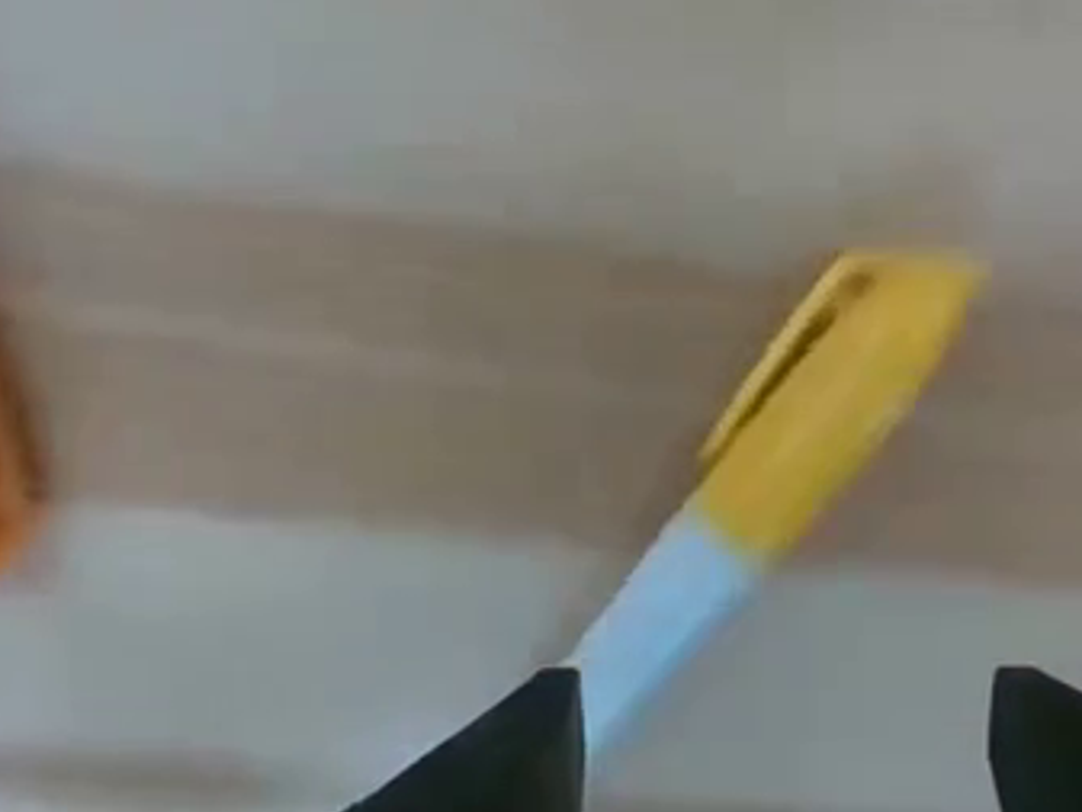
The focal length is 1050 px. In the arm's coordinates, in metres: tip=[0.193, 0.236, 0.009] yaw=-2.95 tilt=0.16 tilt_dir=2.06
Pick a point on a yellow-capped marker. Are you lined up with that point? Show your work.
Yellow-capped marker: pixel (788, 457)
Where the gripper would land: (765, 592)
Offset right in the picture ~ 0.001 m
Offset up in the picture ~ 0.020 m
Picture right, in the arm's axes = (cos(yaw), sin(yaw)) = (cos(-2.95), sin(-2.95)) = (-0.982, -0.190)
Picture up, in the arm's axes = (-sin(yaw), cos(yaw)) = (0.190, -0.982)
Move = offset right * picture right + offset up * picture up = 0.001 * (-0.982, -0.190) + 0.020 * (0.190, -0.982) = (0.003, -0.020) m
Target = tip + move = (0.193, 0.236) + (0.003, -0.020) = (0.196, 0.216) m
Length of the move = sqrt(0.003**2 + (-0.020)**2) = 0.02022 m
Lined up (within 0.02 m)? 0.02022 >= 0.02, so no
